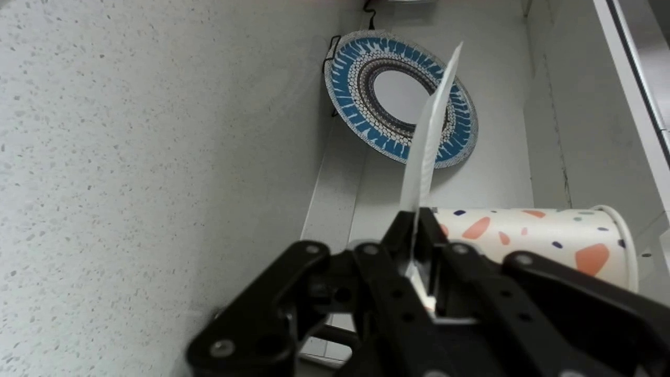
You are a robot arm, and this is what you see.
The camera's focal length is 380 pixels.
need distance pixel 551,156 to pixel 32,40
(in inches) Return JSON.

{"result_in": 31.1}

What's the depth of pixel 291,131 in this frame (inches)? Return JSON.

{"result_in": 27.9}

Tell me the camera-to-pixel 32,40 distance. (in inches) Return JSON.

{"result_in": 9.3}

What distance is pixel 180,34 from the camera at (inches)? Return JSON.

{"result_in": 14.8}

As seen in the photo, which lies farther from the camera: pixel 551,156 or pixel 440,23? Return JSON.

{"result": "pixel 440,23"}

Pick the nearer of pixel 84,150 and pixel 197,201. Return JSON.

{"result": "pixel 84,150"}

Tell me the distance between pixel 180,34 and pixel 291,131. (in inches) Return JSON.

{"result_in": 13.5}

